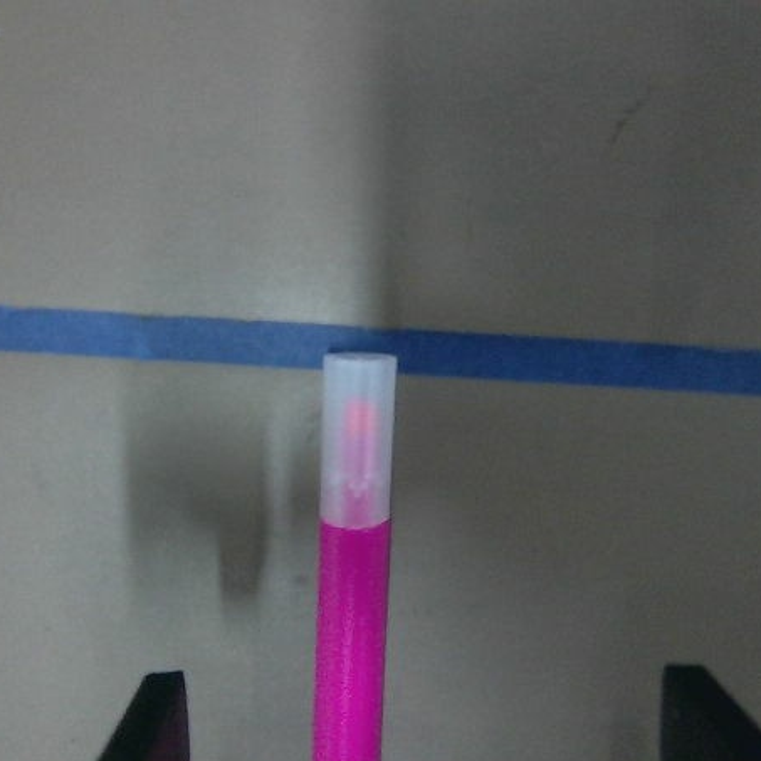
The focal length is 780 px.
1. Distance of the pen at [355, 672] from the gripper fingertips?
1.4 cm
